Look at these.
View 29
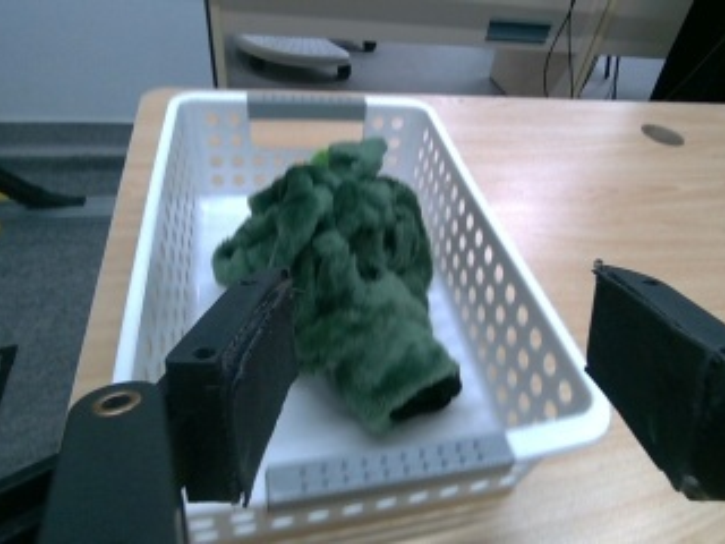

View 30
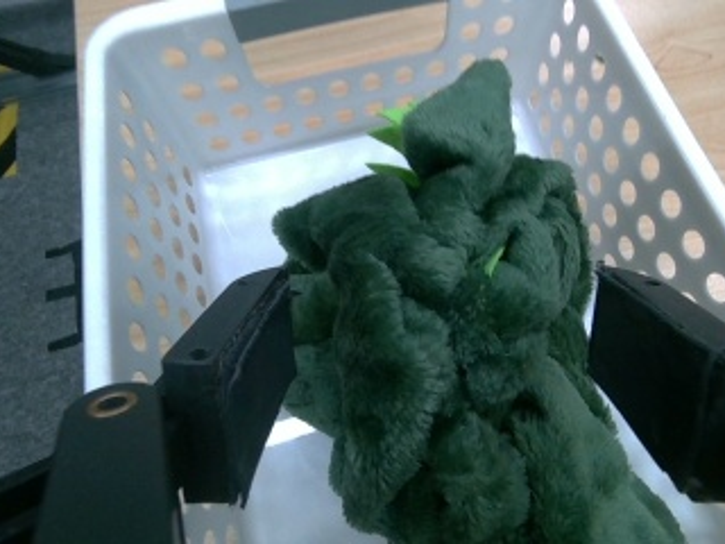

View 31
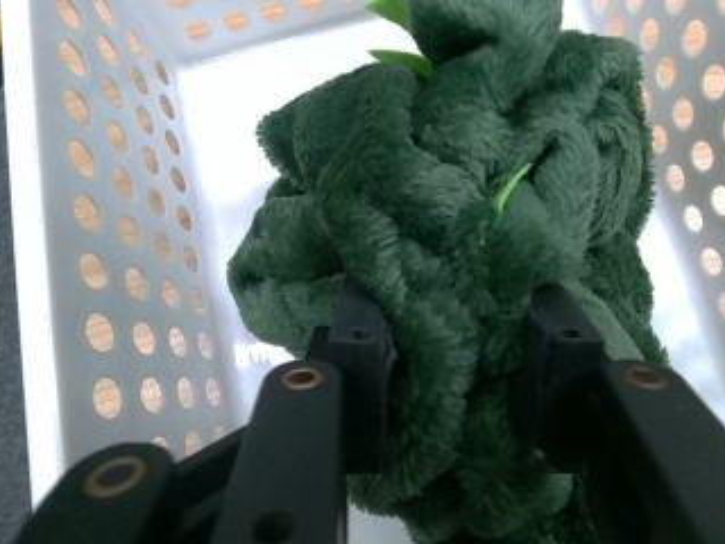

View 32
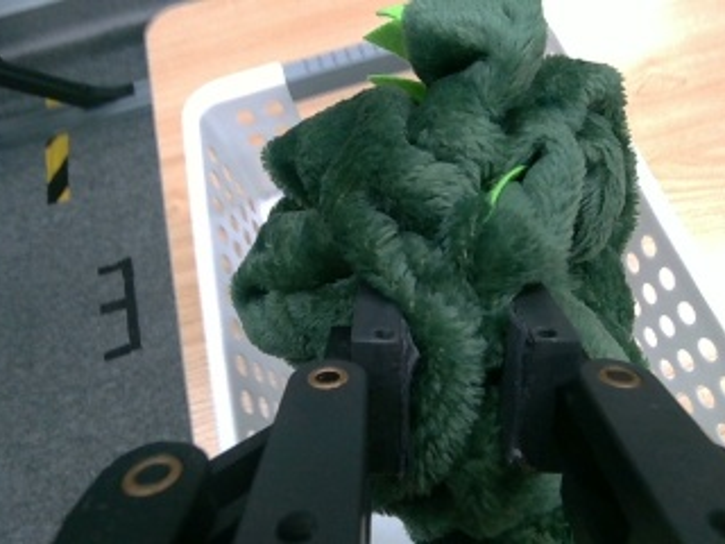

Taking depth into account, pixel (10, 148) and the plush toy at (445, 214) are 54 in apart.
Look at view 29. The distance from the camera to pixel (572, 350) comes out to 8 in.
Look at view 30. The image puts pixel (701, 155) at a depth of 5 in.
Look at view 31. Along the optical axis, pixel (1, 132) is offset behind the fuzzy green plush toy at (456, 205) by 33 in.
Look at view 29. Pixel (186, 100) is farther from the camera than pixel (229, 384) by 10 in.
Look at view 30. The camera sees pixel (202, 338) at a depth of 3 in.
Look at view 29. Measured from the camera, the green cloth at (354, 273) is 9 in away.
